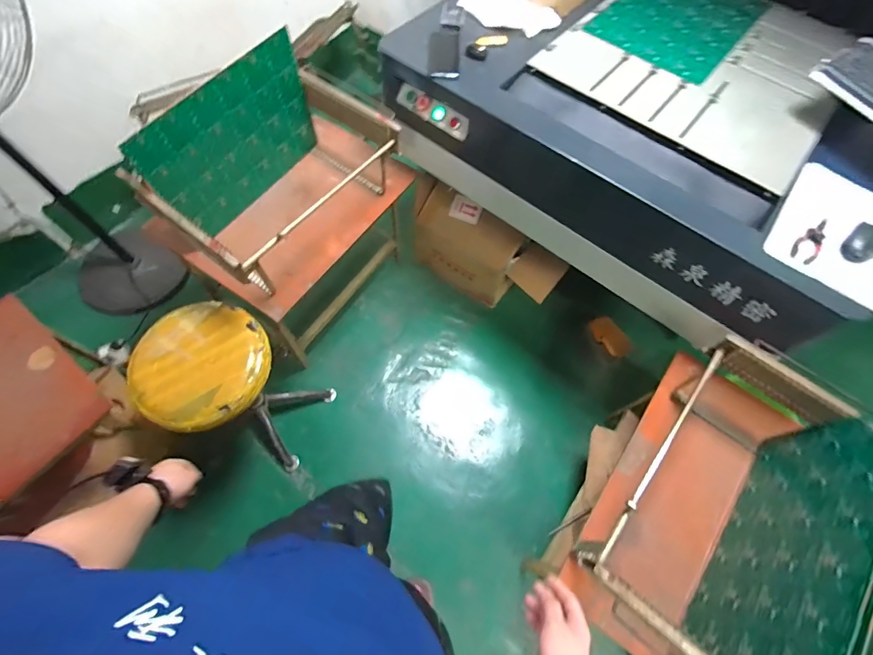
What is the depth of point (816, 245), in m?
0.801
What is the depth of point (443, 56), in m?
1.024
